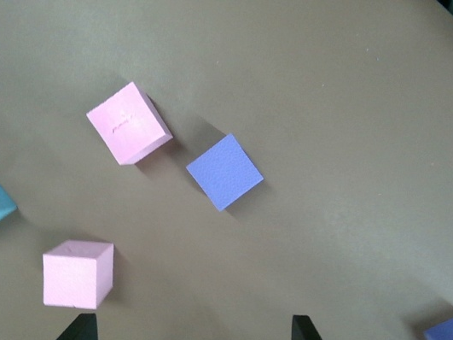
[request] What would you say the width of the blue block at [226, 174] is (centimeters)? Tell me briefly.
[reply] roughly 5.8 cm
